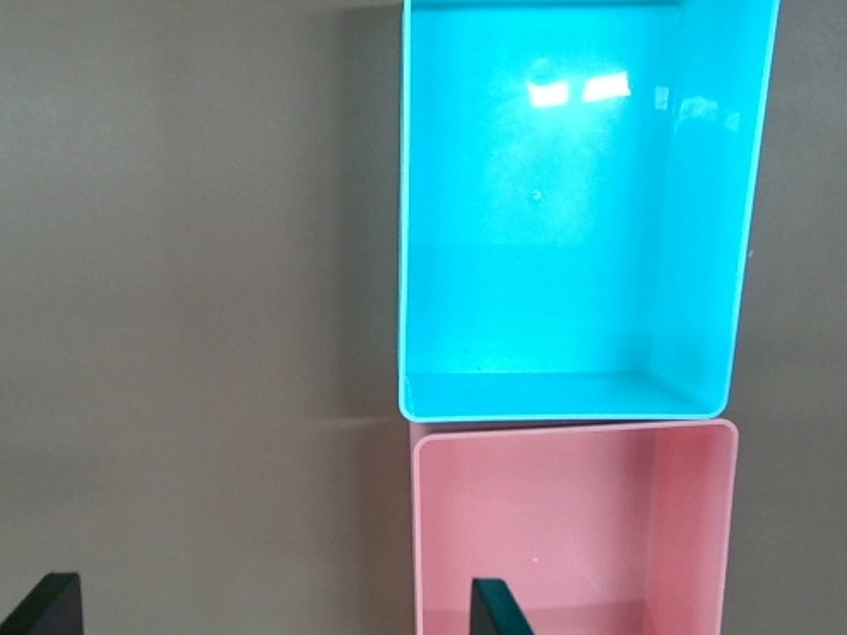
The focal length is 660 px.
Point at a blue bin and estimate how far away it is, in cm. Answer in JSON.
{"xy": [586, 76], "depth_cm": 52.6}
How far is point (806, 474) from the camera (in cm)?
59.7
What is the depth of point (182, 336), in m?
0.571
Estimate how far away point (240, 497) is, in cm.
60.3
